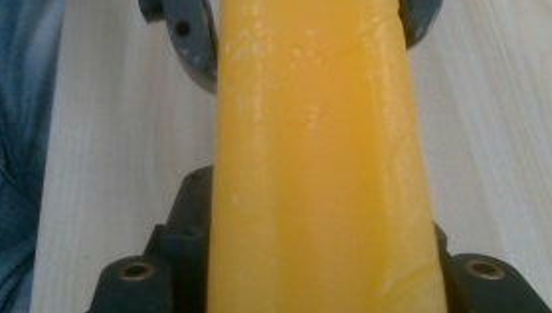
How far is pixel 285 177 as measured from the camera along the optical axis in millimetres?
64

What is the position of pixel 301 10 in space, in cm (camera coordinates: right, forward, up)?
(0.4, 7.2, 2.4)

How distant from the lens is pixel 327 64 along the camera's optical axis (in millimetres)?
69

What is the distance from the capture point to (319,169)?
0.211ft

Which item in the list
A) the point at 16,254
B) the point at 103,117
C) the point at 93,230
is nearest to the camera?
the point at 93,230

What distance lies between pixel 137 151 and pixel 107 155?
0.013m

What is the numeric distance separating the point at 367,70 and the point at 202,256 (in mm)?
42

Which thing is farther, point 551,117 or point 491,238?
point 551,117

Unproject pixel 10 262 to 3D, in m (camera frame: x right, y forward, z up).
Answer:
(-0.149, 0.229, -0.059)

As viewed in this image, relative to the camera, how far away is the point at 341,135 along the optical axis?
66 millimetres

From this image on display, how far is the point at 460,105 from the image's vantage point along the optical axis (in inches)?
8.24

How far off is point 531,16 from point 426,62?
6.6 centimetres

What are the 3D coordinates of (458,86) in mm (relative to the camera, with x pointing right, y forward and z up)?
(87, 214, 34)

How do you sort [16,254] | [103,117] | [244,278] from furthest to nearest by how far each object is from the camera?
[16,254] > [103,117] > [244,278]

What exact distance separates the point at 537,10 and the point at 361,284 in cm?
23.4

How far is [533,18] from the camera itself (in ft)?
0.769

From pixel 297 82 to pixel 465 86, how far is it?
173mm

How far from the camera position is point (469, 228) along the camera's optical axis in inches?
7.26

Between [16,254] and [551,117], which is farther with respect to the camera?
[16,254]

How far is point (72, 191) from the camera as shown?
179mm

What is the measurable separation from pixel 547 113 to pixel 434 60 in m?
0.057

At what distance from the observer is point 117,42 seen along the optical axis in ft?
0.698

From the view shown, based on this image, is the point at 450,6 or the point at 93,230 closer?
the point at 93,230
